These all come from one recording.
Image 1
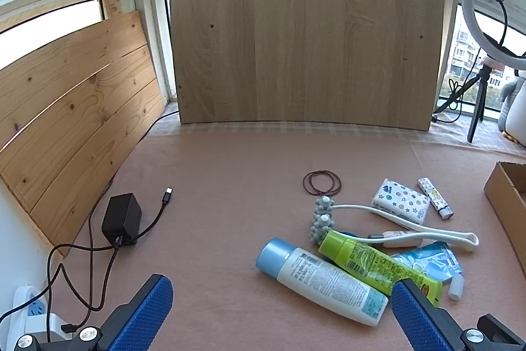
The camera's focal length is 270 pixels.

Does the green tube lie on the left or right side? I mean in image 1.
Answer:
right
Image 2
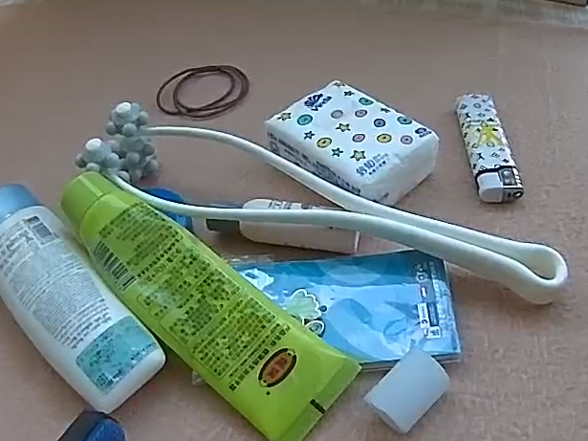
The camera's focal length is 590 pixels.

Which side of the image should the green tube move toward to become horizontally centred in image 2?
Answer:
right
